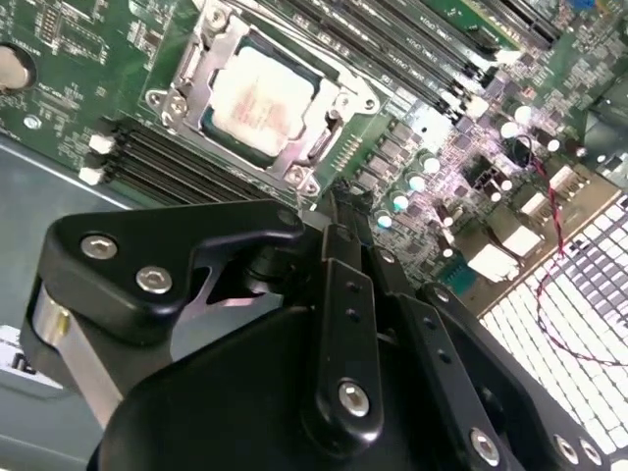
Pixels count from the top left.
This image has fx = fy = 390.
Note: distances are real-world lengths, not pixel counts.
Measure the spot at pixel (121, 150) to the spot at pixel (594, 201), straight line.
241mm
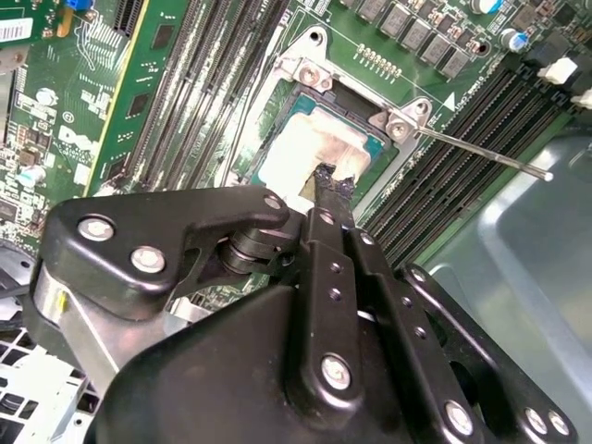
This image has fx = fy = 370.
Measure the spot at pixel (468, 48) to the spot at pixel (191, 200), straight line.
130mm
